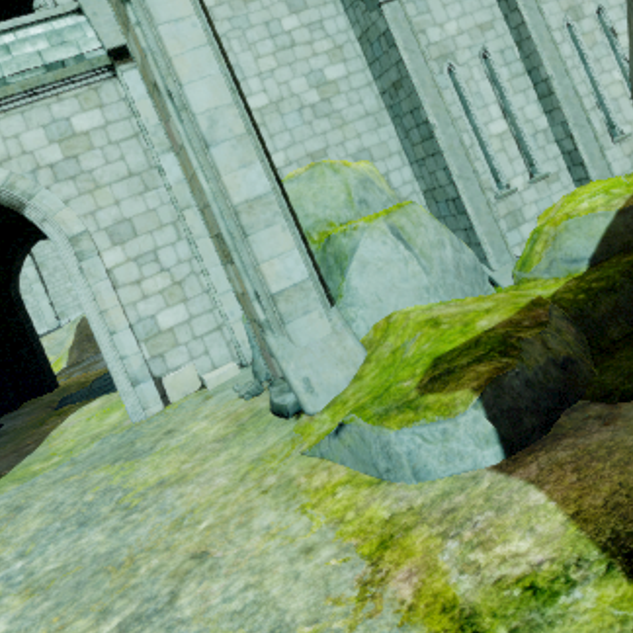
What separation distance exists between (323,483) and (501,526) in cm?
185

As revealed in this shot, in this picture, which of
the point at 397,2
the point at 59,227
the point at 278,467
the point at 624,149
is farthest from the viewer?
the point at 624,149

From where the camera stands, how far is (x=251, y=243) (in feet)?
22.8

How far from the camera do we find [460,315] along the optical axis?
634 centimetres

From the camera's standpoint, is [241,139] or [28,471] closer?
[241,139]

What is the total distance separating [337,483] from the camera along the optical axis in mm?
5226

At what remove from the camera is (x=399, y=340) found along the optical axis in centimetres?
679

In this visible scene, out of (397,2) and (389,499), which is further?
(397,2)

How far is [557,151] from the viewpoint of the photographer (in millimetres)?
13402

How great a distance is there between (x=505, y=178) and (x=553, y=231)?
5483 millimetres

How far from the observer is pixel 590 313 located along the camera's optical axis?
20.8 feet

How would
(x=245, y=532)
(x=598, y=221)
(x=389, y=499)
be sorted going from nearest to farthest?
(x=389, y=499)
(x=245, y=532)
(x=598, y=221)

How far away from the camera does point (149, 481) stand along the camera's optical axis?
736 cm

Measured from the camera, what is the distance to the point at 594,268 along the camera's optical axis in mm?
7554

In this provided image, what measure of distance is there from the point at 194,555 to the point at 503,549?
8.31ft

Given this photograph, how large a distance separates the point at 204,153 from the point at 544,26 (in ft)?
31.1

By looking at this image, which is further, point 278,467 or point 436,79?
point 436,79

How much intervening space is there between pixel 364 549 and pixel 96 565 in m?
2.78

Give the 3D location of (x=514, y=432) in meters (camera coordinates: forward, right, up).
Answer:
(4.51, 1.37, -0.75)

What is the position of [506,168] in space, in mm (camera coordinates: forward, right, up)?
(13052, 4107, 3223)

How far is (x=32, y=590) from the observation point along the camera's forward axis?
591 centimetres

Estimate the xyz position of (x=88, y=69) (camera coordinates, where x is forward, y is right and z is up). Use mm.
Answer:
(10053, -3866, 4209)

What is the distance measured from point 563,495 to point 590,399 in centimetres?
155
